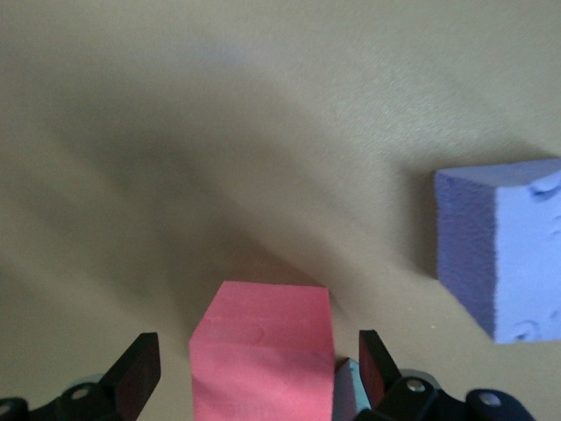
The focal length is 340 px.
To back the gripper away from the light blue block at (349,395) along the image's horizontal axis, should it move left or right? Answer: left
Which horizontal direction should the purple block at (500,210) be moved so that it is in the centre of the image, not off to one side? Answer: left
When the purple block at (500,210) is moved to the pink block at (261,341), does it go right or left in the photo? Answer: left
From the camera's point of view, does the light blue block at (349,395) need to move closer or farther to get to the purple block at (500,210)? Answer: closer
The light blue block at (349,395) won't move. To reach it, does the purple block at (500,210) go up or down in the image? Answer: down
